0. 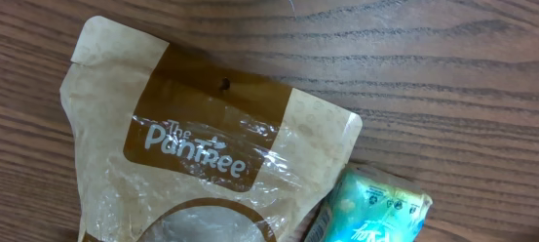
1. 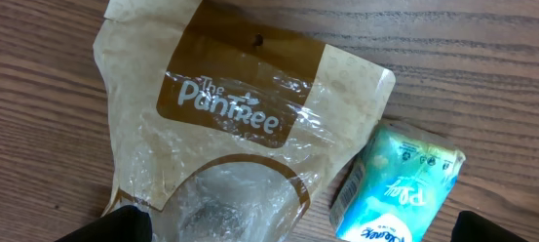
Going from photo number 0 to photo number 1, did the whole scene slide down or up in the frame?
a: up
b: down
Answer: a: up
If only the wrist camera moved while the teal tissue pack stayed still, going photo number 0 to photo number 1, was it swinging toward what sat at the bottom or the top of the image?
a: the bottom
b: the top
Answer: a: the bottom
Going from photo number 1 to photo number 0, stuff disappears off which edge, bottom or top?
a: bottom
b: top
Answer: a: bottom
